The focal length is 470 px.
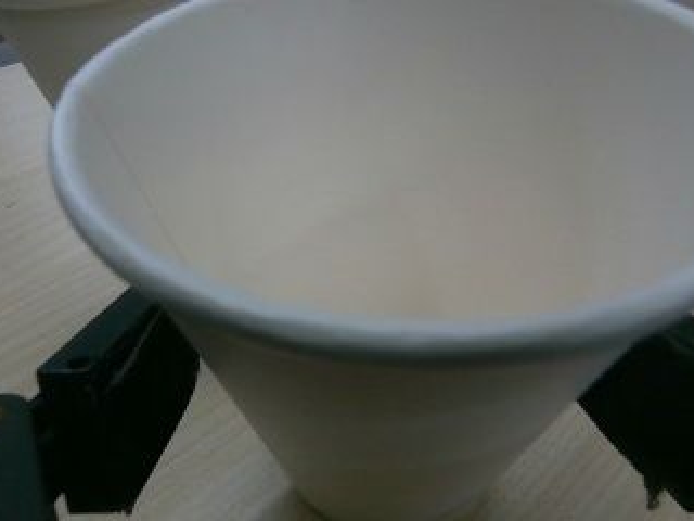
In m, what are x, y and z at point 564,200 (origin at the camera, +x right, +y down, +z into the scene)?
(0.046, -0.013, 0.099)

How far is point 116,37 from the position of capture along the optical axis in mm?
109

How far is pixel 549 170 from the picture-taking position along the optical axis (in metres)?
0.100

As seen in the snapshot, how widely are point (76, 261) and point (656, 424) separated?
212 mm

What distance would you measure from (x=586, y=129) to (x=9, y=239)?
9.45 inches

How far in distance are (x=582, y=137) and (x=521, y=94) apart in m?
0.016

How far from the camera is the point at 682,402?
0.215 feet

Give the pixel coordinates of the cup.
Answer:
(423, 237)

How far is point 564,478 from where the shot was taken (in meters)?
0.127

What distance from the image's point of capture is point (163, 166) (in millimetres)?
81

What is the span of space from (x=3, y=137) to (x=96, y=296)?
181 mm

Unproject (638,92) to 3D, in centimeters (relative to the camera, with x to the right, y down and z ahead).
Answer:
(5.0, -2.9, 8.2)

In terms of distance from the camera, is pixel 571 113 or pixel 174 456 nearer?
pixel 571 113

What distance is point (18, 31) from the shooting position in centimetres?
10.8

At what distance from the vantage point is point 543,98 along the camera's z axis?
0.096 m

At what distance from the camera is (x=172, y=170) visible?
7.7 cm

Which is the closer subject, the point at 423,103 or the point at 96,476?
the point at 96,476

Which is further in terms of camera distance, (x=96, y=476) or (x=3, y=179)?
(x=3, y=179)
